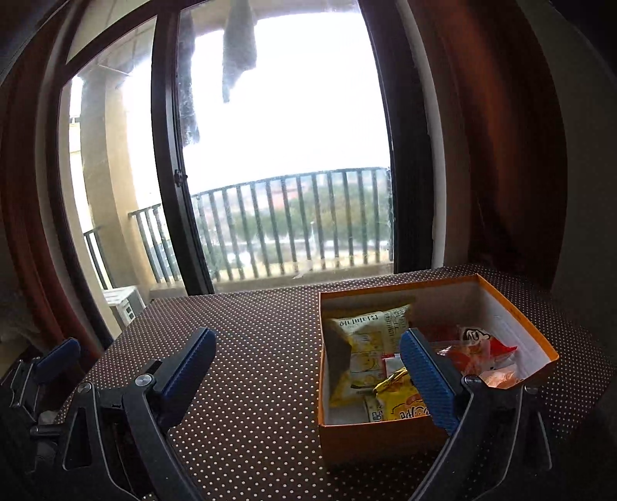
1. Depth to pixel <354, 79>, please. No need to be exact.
0.57 metres
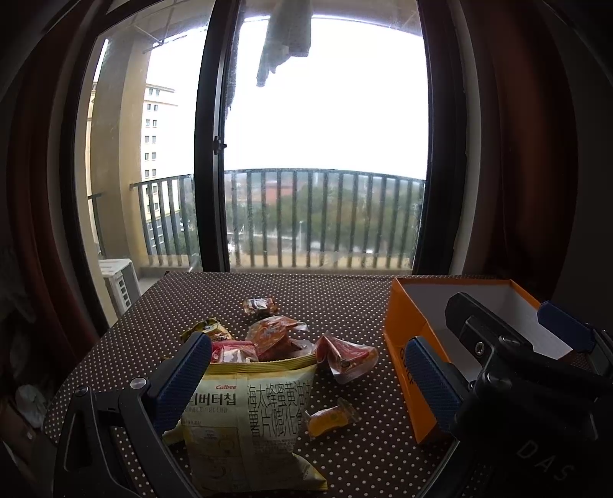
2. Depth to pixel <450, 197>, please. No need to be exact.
0.63 metres
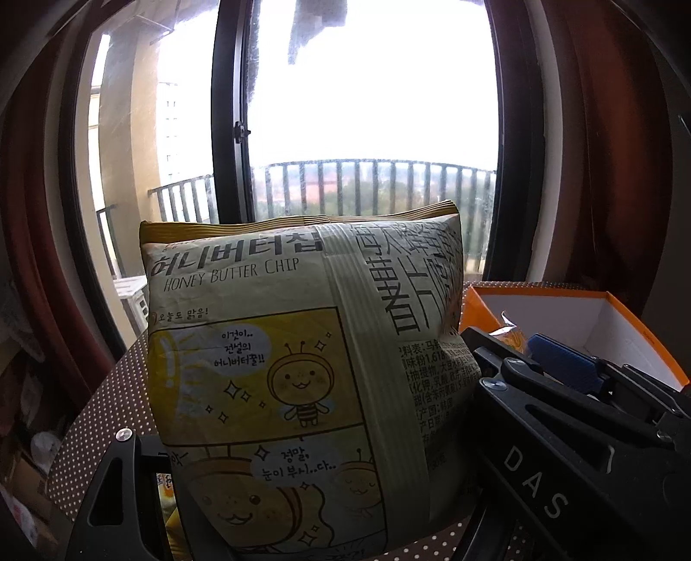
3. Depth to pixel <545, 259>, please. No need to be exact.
0.54 metres
